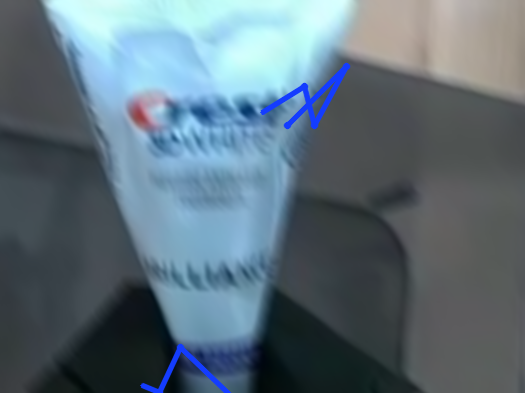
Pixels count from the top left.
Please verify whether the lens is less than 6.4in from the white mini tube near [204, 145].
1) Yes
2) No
1

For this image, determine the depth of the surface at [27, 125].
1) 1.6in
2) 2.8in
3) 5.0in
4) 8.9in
4

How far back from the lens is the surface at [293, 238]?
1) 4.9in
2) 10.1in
2

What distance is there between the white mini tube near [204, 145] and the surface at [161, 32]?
0.5in

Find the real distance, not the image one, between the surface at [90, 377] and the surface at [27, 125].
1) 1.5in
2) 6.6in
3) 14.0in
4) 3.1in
2

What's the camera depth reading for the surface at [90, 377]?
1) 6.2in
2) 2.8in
2

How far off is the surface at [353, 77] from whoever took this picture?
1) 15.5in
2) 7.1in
2

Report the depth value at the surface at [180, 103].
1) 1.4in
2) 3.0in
2

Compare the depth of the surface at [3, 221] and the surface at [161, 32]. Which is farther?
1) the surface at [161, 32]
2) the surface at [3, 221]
2

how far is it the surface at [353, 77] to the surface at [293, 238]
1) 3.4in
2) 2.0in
1

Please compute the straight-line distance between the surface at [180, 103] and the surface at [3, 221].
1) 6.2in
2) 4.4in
1

